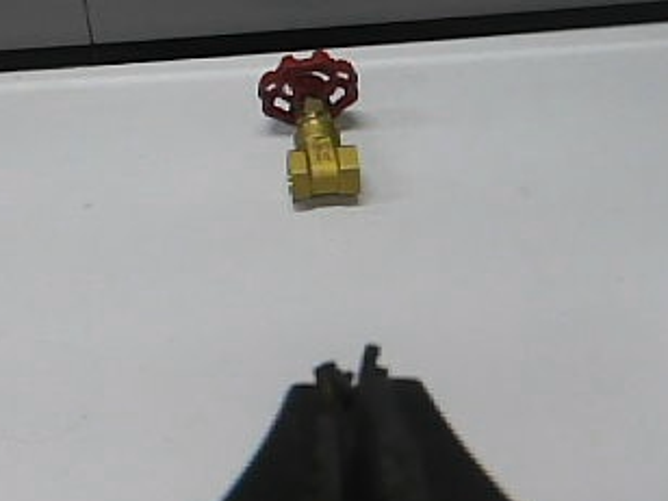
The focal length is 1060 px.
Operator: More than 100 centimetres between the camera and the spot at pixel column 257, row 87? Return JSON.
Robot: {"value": false}
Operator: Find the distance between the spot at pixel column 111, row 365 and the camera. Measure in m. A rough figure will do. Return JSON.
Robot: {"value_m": 0.45}
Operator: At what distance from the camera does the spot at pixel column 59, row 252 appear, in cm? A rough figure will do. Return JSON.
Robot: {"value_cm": 50}
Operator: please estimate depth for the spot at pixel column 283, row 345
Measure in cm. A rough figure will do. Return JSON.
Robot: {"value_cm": 46}
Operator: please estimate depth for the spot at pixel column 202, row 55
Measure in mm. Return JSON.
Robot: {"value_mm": 626}
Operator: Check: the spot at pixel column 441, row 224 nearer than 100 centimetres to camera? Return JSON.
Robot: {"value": true}
